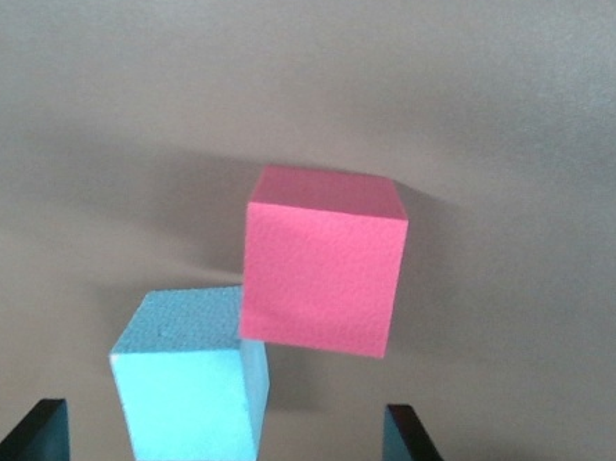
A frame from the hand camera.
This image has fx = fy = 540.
1. Along the gripper's pointing direction, how far is the fingertip plane from the red block near (323, 260), in inches? Spell it out.
Two inches.
2. tell me up or down in the wrist image to point at the red block near (323, 260)
Up.
3. Distance from the end of the fingers to the loose light blue block near (191, 377), please. (Unit: inches) Spell it out.
Three inches.
